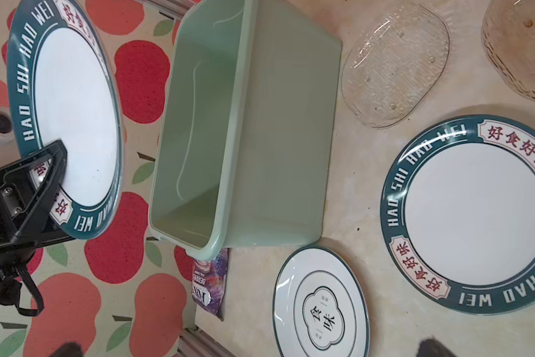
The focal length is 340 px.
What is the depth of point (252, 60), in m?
0.42
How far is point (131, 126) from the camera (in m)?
0.79
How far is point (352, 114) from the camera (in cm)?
50.0
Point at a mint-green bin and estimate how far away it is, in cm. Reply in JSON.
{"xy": [244, 151], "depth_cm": 40.9}
